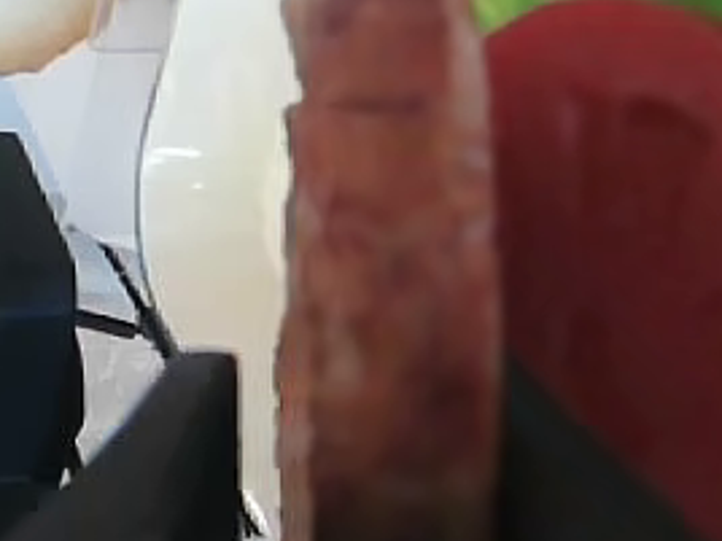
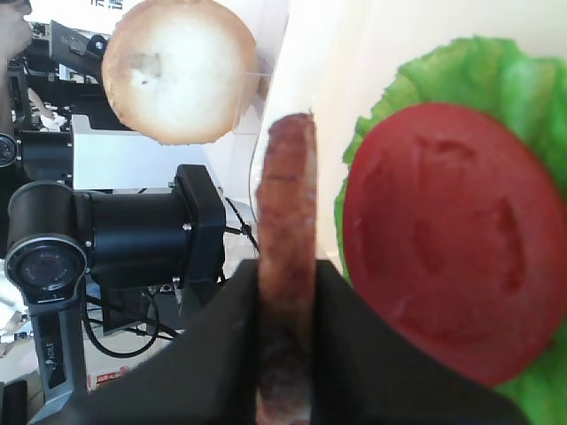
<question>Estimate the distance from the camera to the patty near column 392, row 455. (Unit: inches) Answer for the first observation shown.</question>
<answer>3.9 inches.</answer>
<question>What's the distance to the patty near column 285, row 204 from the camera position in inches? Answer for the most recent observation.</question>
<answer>3.6 inches.</answer>
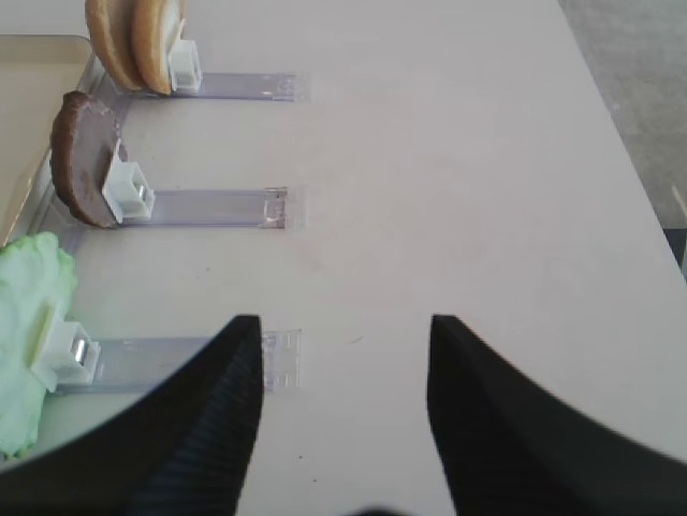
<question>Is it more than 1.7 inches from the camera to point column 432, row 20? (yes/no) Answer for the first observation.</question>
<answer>Yes.</answer>
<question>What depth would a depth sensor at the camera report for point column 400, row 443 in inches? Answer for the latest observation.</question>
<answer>12.0 inches.</answer>
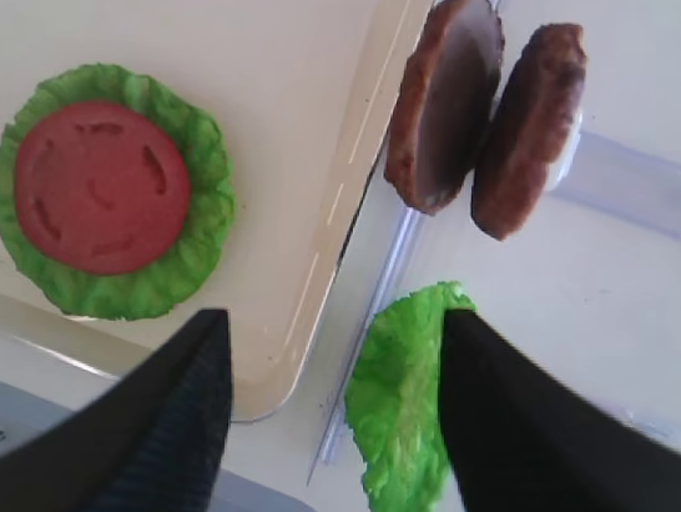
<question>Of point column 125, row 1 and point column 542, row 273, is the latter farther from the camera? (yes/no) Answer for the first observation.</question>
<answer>No.</answer>
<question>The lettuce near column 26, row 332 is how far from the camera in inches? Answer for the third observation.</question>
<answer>10.9 inches.</answer>
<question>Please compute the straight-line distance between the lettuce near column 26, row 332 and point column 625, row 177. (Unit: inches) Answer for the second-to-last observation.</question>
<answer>17.5 inches.</answer>
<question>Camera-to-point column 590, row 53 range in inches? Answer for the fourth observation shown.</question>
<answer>11.6 inches.</answer>
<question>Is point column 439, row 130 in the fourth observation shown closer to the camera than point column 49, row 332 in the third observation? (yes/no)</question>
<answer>Yes.</answer>
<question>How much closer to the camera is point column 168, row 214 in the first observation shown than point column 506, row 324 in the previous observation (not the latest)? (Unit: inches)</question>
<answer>3.3 inches.</answer>
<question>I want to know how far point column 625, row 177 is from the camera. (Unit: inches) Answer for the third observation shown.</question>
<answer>17.4 inches.</answer>
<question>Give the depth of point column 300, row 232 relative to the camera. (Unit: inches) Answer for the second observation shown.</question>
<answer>3.6 inches.</answer>
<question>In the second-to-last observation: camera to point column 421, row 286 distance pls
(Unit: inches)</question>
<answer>14.6 inches.</answer>
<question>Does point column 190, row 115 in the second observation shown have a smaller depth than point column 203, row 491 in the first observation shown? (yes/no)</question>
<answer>No.</answer>
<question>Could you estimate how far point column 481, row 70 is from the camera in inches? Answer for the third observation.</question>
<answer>20.7 inches.</answer>
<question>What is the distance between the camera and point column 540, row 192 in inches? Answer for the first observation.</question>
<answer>6.0 inches.</answer>
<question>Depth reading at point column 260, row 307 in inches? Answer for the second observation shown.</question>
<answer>3.8 inches.</answer>
